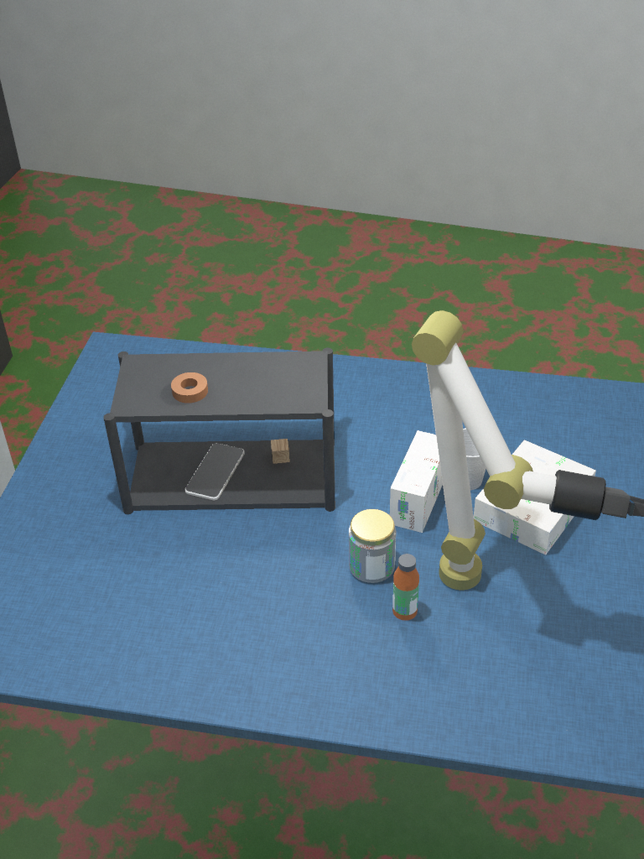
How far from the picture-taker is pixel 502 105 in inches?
161.97

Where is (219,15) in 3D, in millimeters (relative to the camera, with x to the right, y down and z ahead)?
(-403, -1625, 4201)

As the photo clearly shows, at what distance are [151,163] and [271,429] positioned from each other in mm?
2789

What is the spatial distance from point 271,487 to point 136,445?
1.043ft

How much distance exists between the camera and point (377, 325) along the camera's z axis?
4.003 metres

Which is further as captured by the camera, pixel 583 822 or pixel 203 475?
pixel 583 822

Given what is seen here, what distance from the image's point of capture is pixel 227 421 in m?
2.323

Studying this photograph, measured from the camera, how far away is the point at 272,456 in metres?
2.188

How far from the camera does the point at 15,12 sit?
4445 millimetres

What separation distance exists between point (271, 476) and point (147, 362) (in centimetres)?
33.9

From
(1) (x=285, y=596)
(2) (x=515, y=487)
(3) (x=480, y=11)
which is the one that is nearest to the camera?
(2) (x=515, y=487)

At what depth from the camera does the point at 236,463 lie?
2.192 meters

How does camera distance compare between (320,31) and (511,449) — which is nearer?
(511,449)

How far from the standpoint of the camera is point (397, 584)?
1.859m

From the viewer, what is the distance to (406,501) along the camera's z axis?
2.027 m

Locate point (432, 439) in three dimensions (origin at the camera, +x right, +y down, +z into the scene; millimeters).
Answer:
(218, 19, 2118)

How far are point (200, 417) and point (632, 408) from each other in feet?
3.173

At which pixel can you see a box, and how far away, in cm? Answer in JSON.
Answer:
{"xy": [417, 484], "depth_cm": 202.5}
